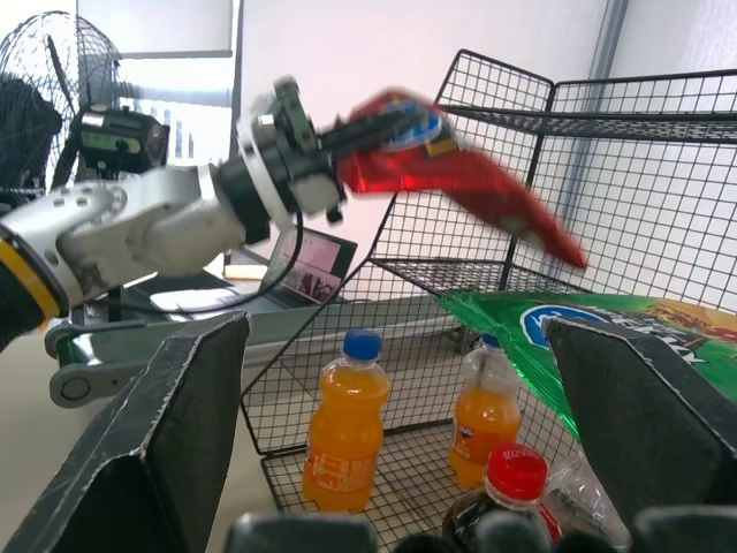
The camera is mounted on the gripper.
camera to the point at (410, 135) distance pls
27.0 centimetres from the camera.
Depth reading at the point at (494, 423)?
The depth is 40.6 centimetres.
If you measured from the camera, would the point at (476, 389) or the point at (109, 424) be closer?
Looks like the point at (109, 424).
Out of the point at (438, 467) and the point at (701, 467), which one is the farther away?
The point at (438, 467) is the farther one.
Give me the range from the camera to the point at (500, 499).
It's about 24.4 centimetres away.
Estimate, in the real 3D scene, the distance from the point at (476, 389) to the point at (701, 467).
About 37.5 centimetres, straight-line.
